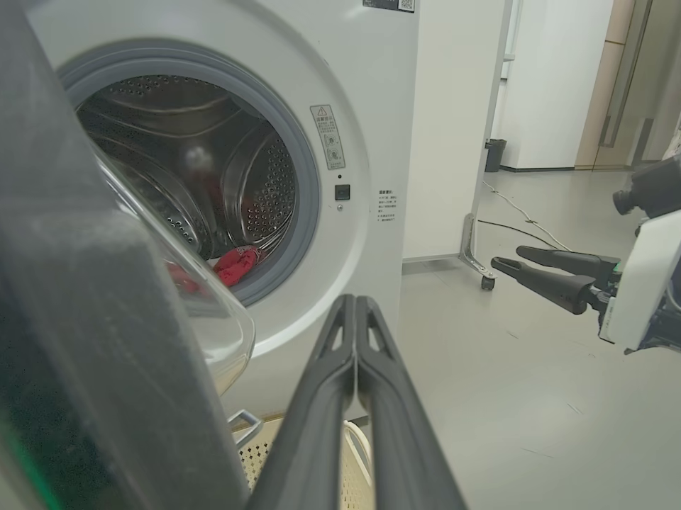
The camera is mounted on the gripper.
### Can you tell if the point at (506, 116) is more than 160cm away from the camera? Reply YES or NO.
YES

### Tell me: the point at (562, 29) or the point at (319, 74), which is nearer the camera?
point at (319, 74)

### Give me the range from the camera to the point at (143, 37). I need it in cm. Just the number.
33.1

